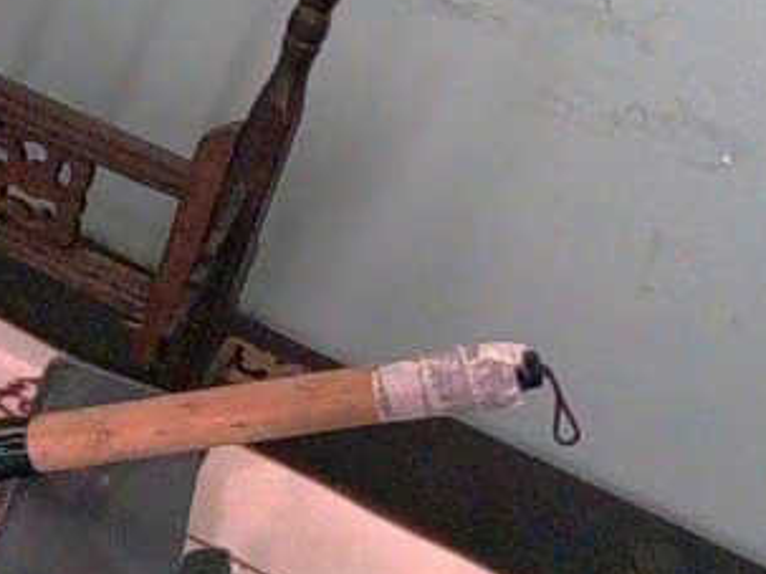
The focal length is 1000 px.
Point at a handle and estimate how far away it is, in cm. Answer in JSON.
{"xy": [468, 378], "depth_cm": 21.3}
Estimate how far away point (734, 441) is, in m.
0.424
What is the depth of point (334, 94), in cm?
42.0
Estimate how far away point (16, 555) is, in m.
0.219
